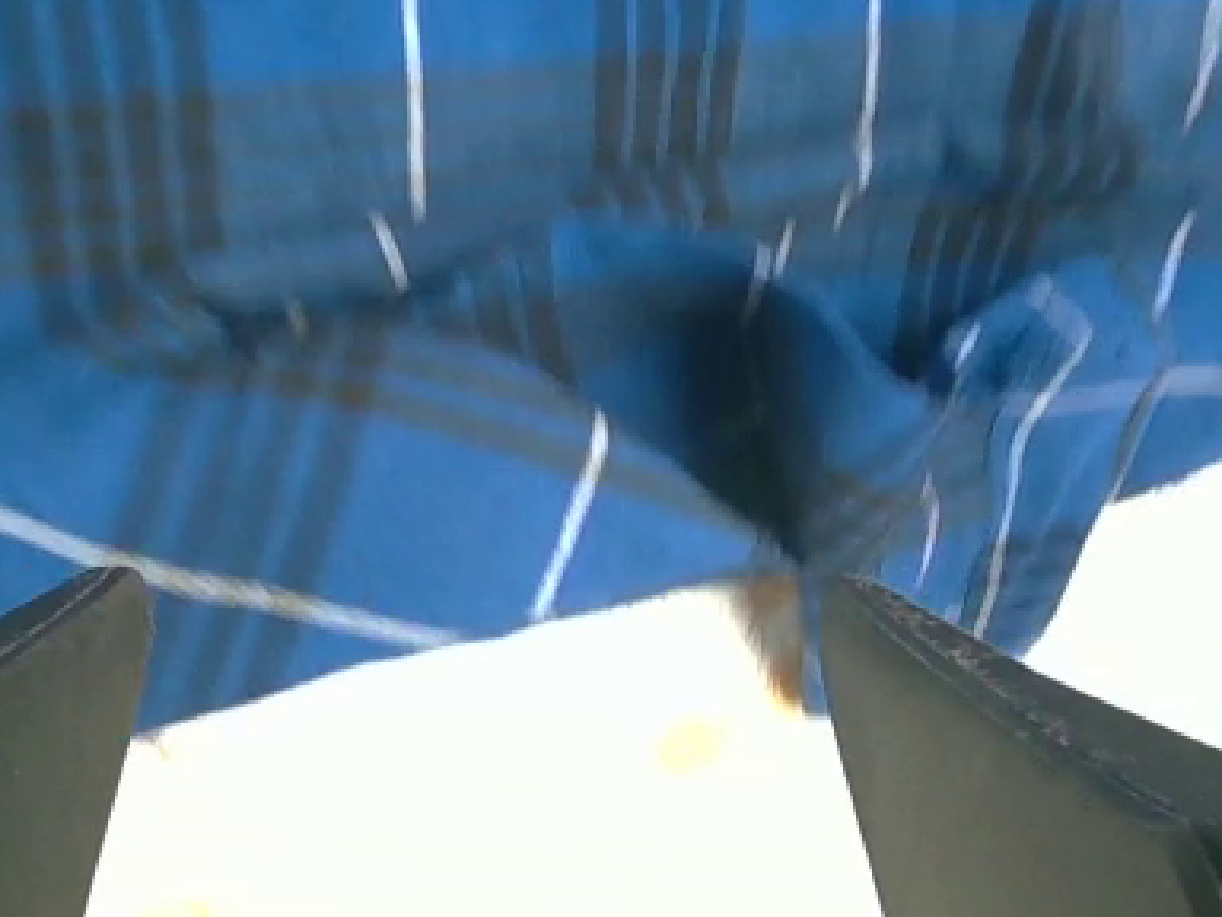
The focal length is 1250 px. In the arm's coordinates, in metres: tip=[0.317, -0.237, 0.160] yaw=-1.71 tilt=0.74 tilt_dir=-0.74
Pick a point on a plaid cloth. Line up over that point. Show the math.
Plaid cloth: pixel (405, 163)
Where the gripper would land: (262, 434)
Gap right in the image ≈ 0.046 m
Gap up in the image ≈ 0.045 m
Image right, in the arm's axes = (cos(yaw), sin(yaw)) = (cos(-1.71), sin(-1.71)) = (-0.139, -0.990)
Image up, in the arm's axes = (-sin(yaw), cos(yaw)) = (0.990, -0.139)
Move = gap right × image right + gap up × image up = 0.046 × (-0.139, -0.990) + 0.045 × (0.990, -0.139) = (0.038, -0.052) m
New position = tip + move = (0.317, -0.237) + (0.038, -0.052) = (0.355, -0.289) m
Length of the move = √(0.038² + (-0.052)²) = 0.064 m
Lined up before moving (within 0.02 m)? 0.064 ≥ 0.02, so no
